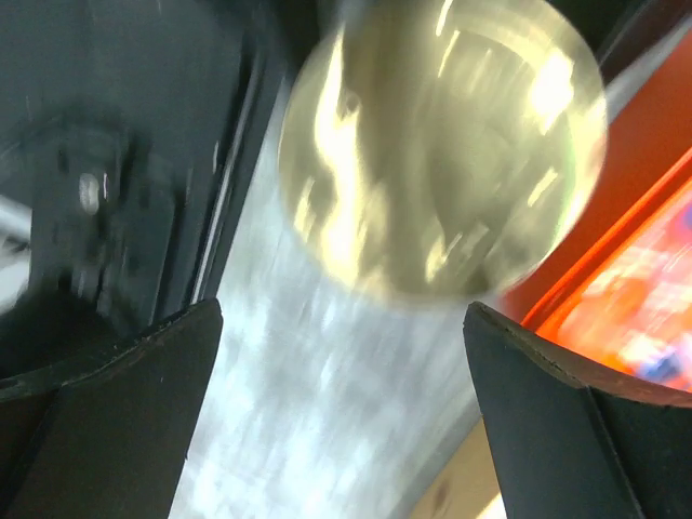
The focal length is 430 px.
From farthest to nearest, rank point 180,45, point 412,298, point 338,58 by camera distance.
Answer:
point 180,45
point 412,298
point 338,58

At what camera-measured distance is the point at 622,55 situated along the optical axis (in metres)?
0.104

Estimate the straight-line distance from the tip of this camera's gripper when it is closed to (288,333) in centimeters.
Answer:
8.3

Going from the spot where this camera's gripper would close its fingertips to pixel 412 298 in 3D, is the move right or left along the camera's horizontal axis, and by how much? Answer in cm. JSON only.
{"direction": "right", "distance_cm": 2.3}

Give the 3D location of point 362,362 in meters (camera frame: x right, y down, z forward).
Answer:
(0.004, 0.055, 0.224)

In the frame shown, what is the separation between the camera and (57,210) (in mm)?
206

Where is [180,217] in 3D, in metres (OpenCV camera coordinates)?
(-0.084, -0.019, 0.203)

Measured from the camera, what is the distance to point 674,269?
17.2 cm

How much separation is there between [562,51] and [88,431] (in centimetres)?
12.6

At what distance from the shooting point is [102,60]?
0.175 m

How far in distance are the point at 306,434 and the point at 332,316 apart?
3.42 inches

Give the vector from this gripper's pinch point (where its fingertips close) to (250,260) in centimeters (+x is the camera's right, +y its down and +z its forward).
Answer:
(-4.6, -1.7, 5.9)

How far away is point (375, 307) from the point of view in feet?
0.686

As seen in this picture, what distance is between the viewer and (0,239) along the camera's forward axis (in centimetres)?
21.8

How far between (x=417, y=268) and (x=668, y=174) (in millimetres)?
74

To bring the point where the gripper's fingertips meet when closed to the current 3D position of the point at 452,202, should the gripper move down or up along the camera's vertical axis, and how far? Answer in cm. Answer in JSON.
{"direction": "up", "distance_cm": 3.3}

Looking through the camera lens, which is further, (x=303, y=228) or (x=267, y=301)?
(x=267, y=301)

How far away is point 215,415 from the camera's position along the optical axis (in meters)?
0.259

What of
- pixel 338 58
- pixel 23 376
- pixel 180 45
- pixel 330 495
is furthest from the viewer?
pixel 330 495

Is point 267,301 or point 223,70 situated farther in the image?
point 267,301

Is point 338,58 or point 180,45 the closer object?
point 338,58

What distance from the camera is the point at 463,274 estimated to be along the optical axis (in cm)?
12.2

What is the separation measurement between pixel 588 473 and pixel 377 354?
15.4 cm

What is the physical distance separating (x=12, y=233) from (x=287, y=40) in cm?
19.4

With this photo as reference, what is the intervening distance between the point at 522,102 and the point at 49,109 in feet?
0.651

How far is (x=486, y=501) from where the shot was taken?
0.187 m

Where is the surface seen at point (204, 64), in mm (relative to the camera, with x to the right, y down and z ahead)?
(-61, -78, 171)
